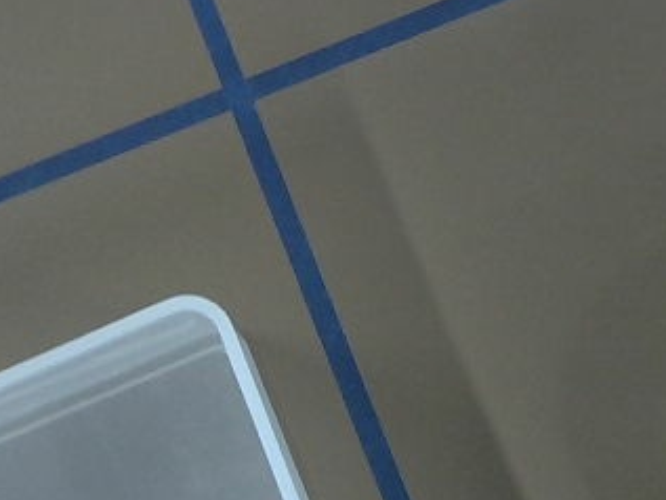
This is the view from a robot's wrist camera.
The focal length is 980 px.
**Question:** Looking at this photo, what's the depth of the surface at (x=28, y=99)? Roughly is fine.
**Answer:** 40 centimeters

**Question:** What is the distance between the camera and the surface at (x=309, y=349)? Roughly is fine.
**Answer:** 39 centimeters

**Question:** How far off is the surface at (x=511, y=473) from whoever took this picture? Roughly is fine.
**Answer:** 39 centimeters

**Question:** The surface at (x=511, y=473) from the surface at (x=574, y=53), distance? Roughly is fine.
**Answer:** 17 centimeters

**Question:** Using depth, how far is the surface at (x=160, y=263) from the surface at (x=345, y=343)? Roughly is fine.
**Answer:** 8 centimeters

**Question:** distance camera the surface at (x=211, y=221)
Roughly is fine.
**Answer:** 39 centimeters

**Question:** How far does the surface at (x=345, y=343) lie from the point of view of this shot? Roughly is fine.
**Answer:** 39 centimeters

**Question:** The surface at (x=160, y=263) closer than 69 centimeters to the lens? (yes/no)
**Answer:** yes

